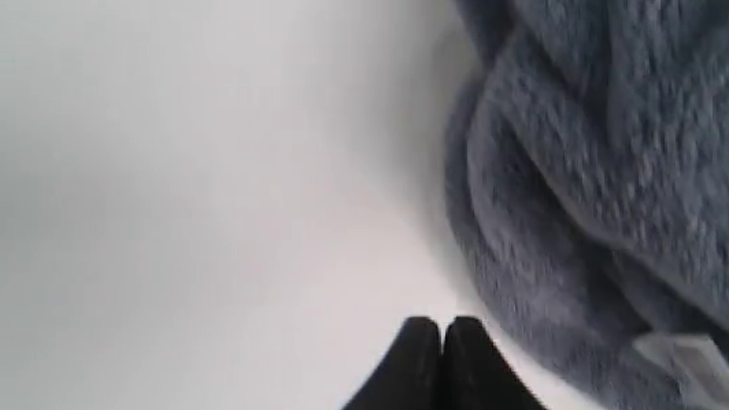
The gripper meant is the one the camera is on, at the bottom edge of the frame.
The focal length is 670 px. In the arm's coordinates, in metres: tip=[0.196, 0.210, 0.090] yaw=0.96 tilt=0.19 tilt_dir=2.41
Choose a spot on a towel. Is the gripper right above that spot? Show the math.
Towel: pixel (654, 115)
Spot straight below the gripper: (425, 264)
Gap right in the picture ≈ 0.043 m
Gap up in the picture ≈ 0.051 m
Picture right, in the arm's axes = (cos(yaw), sin(yaw)) = (cos(0.96), sin(0.96)) = (0.574, 0.819)
Picture up, in the arm's axes = (-sin(yaw), cos(yaw)) = (-0.819, 0.574)
Move = gap right × picture right + gap up × picture up = 0.043 × (0.574, 0.819) + 0.051 × (-0.819, 0.574) = (-0.017, 0.064) m
New position = tip + move = (0.196, 0.210) + (-0.017, 0.064) = (0.179, 0.274) m
Length of the move = √((-0.017)² + 0.064²) = 0.066 m
Lined up (within 0.02 m)? 0.066 ≥ 0.02, so no
